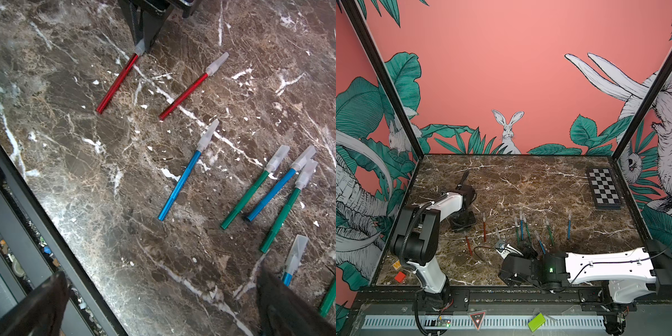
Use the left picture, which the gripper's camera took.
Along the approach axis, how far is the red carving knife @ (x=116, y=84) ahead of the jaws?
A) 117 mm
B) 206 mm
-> B)
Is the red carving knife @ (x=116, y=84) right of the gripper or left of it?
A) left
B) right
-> A)
